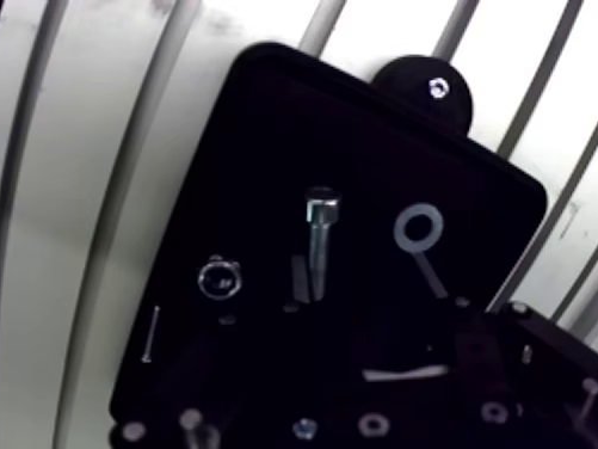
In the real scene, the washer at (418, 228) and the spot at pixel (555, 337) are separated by 88 millimetres, point to point.
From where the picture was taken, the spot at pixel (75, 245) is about 187 millimetres away.
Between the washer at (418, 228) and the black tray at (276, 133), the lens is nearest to the black tray.
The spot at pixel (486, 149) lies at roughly 180 millimetres from the camera.
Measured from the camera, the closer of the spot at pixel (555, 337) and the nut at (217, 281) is the spot at pixel (555, 337).
